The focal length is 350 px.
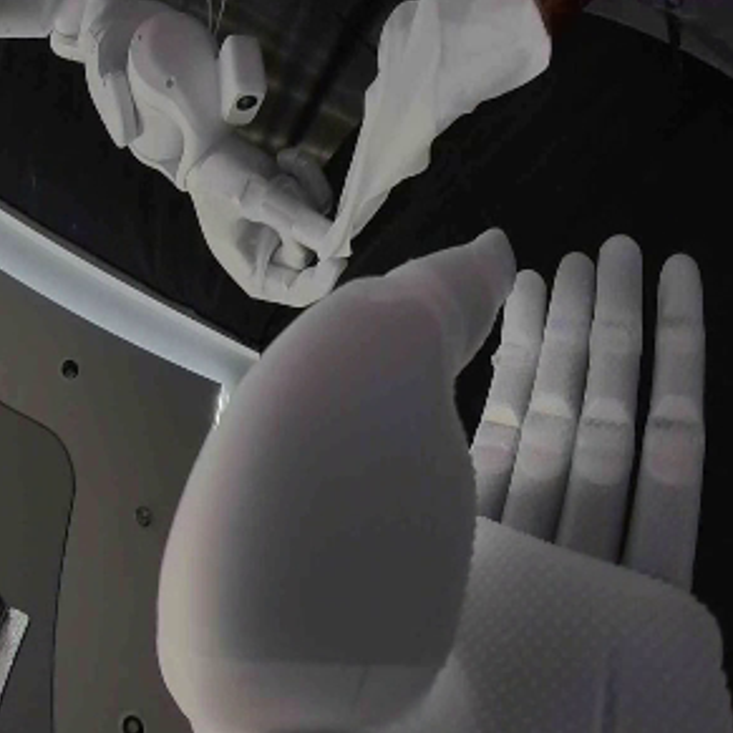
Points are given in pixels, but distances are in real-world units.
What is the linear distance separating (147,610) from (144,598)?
38 millimetres

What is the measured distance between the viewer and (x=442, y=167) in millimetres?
892

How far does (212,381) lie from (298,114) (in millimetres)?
1003

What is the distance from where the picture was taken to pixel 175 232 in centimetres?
130.2

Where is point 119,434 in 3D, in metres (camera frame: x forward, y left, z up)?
(1.174, 0.987, -0.214)

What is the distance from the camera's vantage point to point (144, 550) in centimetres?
109.7

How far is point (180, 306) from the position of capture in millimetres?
1535

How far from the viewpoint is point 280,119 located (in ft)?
3.722

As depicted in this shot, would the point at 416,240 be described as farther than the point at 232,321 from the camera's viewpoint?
No

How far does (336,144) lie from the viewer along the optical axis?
120.7 centimetres

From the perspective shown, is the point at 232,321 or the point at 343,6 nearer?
the point at 343,6

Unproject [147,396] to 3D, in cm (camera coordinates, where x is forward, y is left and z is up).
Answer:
(129.9, 92.9, -10.2)

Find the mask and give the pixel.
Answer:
[434,81]

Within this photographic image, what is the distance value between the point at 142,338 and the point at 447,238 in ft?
4.324

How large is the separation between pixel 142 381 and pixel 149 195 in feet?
1.980

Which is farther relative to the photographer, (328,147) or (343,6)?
(328,147)

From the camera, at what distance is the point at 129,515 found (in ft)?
3.615

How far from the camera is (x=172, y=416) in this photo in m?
1.352
